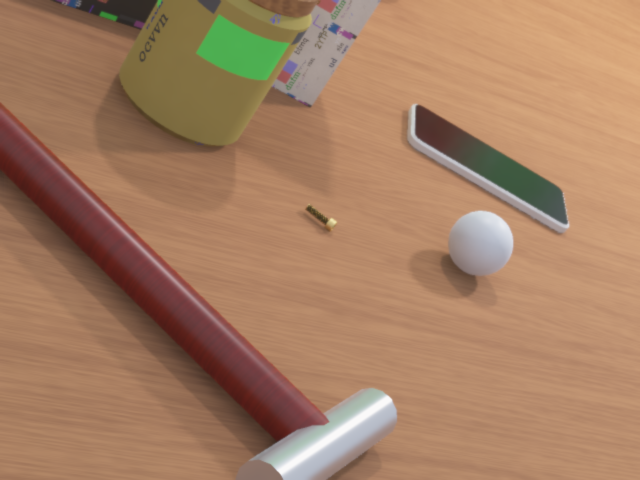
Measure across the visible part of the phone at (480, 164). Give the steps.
Real size ≈ 14.5 cm
Edge pixels: (408, 121), (566, 215)
Size in the image = √((566 - 408)² + (215 - 121)²) = 184 px
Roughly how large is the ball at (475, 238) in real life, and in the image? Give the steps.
Real size ≈ 4.2 cm
Edge pixels: (458, 221), (503, 266)
Size in the image = √((503 - 458)² + (266 - 221)²) = 64 px
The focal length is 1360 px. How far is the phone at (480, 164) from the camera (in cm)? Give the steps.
Depth = focal length · real size / size in the image = 1360 · 14.5 / 184 = 107.2 cm
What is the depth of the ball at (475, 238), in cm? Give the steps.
Depth = focal length · real size / size in the image = 1360 · 4.2 / 64 = 89.2 cm
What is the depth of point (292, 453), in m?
0.608
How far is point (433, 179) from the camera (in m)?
0.999
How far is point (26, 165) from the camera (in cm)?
68.6
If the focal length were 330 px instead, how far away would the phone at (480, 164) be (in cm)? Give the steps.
Depth = focal length · real size / size in the image = 330 · 14.5 / 184 = 26.0 cm
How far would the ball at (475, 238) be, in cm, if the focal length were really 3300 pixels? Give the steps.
Depth = focal length · real size / size in the image = 3300 · 4.2 / 64 = 216.6 cm
